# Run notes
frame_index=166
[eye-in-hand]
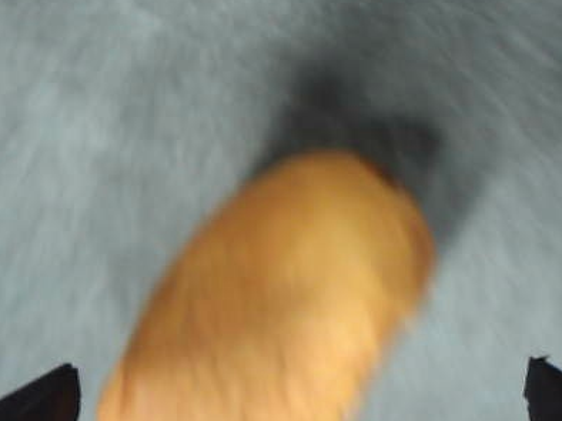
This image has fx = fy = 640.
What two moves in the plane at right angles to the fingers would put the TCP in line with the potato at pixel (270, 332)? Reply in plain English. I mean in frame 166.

Translate 0.3 in to the left and 0.4 in up.

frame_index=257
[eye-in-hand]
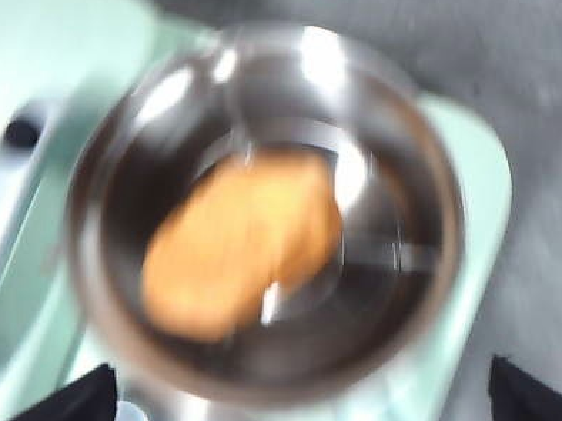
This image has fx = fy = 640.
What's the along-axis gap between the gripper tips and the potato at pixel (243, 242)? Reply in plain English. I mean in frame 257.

About 4.7 in, forward only.

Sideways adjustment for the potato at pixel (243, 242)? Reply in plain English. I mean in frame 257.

Best guess: 0.9 in to the left.

